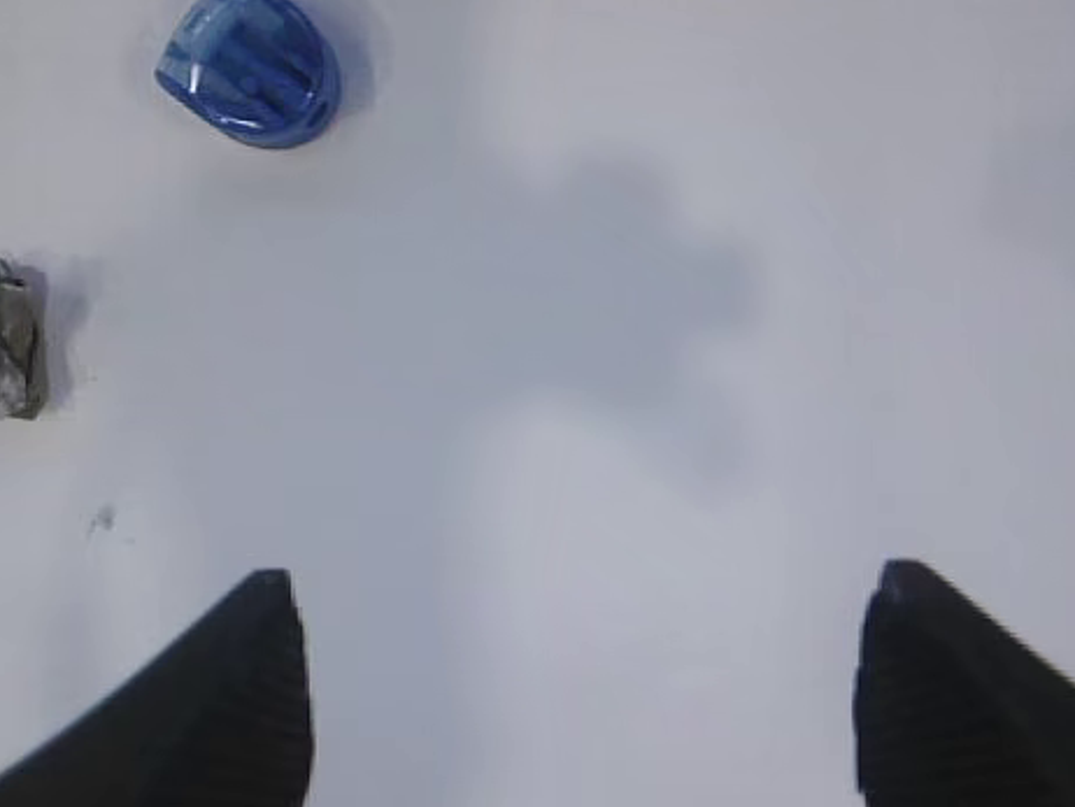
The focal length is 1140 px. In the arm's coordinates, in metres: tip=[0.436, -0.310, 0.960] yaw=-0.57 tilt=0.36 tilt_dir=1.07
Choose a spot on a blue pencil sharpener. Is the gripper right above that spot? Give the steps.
Blue pencil sharpener: at (247, 63)
Going straight down, the gripper lands at: (581, 410)
Gap right in the picture ≈ -0.080 m
Gap up in the picture ≈ 0.086 m
Picture right, in the arm's axes = (cos(yaw), sin(yaw)) = (cos(-0.57), sin(-0.57)) = (0.842, -0.540)
Picture up, in the arm's axes = (-sin(yaw), cos(yaw)) = (0.540, 0.842)
Move = gap right * picture right + gap up * picture up = -0.080 * (0.842, -0.540) + 0.086 * (0.540, 0.842) = (-0.021, 0.116) m
Target = tip + move = (0.436, -0.310) + (-0.021, 0.116) = (0.415, -0.194) m
Length of the move = sqrt((-0.021)^2 + 0.116^2) = 0.118 m
Lined up (within 0.02 m)? 0.118 >= 0.02, so no
